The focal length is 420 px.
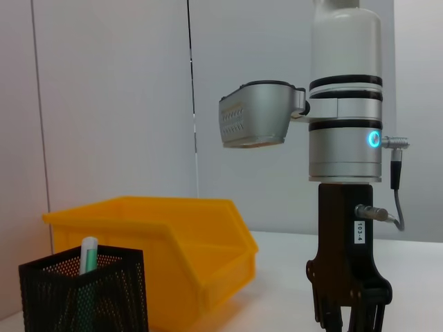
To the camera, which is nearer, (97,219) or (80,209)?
(97,219)

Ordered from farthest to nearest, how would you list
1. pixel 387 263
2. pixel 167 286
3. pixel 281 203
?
pixel 281 203, pixel 387 263, pixel 167 286

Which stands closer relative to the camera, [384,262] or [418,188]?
[384,262]

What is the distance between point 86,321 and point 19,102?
322 mm

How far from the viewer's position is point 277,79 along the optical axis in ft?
2.689

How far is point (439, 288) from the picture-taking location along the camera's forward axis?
523 mm

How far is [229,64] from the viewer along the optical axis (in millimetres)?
857

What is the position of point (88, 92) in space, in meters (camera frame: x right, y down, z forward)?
(-0.189, -0.111, 0.625)

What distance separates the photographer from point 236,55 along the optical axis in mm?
849

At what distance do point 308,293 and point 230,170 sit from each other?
15.39 inches

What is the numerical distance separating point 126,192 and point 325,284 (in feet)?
1.445

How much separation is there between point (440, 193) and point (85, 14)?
971 millimetres

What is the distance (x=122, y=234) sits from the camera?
0.445m

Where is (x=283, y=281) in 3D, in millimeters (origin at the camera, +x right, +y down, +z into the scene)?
(90, 154, 570)

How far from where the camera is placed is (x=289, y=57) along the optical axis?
80.6cm

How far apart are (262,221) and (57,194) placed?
424 mm

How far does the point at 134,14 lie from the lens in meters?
0.726

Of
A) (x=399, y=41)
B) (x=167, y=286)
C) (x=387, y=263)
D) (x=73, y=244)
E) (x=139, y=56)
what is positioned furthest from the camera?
(x=399, y=41)

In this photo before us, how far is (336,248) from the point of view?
316 mm

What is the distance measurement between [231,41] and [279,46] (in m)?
0.101

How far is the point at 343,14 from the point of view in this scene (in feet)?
0.986

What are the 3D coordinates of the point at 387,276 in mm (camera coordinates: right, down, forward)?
(231, 148, 576)

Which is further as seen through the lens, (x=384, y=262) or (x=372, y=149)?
(x=384, y=262)
